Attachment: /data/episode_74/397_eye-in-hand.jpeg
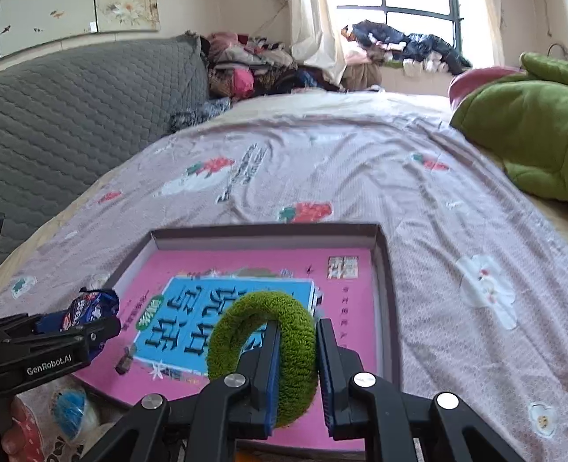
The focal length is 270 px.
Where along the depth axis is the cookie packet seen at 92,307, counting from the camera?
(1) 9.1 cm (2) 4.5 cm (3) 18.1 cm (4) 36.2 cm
(3)
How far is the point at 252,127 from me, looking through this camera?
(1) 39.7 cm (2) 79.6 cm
(2)
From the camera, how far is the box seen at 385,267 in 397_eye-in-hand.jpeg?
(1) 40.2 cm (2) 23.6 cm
(2)
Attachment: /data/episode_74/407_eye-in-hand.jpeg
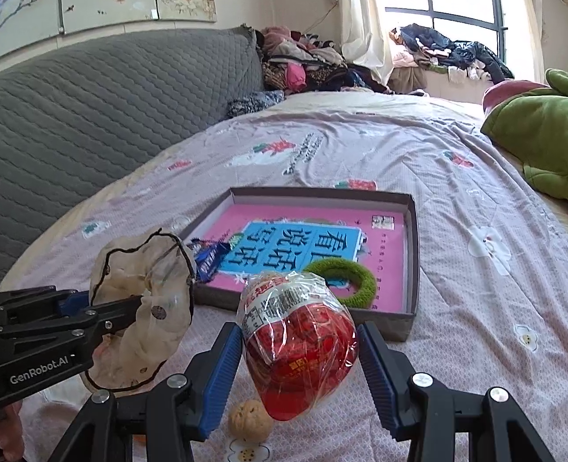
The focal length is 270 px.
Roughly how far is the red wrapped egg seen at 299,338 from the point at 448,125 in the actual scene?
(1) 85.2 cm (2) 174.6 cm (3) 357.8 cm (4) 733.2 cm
(1)
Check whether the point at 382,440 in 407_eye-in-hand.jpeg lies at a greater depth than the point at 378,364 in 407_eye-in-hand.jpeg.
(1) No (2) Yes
(2)
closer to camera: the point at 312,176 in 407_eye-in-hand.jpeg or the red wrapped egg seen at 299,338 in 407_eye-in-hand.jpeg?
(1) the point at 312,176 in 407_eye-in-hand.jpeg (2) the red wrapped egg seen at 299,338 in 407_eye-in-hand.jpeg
(2)
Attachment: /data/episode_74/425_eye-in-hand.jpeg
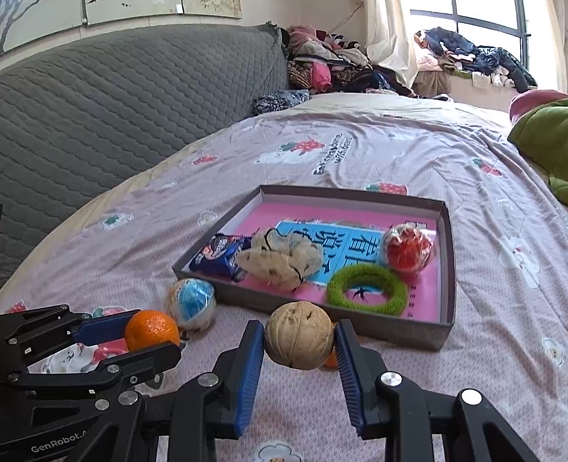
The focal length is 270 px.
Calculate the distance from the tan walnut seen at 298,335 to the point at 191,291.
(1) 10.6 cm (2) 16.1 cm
(2)
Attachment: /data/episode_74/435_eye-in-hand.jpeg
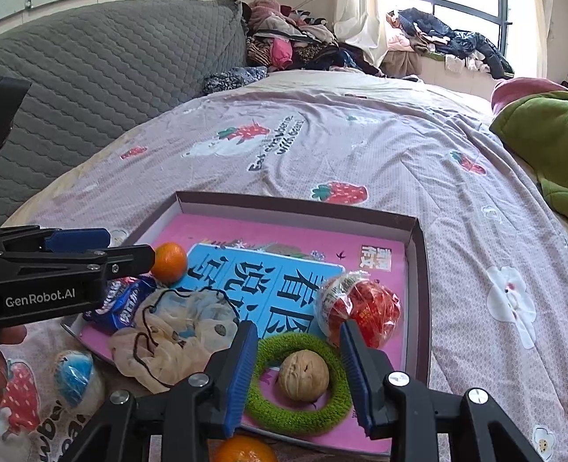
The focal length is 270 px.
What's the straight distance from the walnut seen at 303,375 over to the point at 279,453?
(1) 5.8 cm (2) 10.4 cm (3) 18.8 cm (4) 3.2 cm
(1)
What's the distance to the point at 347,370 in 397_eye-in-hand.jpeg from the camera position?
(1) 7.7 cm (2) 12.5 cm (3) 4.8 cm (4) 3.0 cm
(1)
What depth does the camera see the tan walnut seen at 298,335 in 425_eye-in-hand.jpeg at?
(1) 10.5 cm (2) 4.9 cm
(1)
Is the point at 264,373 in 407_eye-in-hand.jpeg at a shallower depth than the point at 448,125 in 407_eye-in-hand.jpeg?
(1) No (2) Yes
(2)
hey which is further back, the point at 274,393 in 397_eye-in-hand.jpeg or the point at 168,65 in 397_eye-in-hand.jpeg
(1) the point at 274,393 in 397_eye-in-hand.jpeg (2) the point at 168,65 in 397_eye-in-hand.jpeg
(2)
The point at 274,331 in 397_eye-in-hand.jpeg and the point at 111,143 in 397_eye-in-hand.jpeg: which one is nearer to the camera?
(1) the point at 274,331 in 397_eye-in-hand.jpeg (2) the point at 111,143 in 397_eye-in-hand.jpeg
(1)
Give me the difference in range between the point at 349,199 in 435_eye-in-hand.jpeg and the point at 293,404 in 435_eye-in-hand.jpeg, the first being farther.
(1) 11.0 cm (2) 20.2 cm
(2)
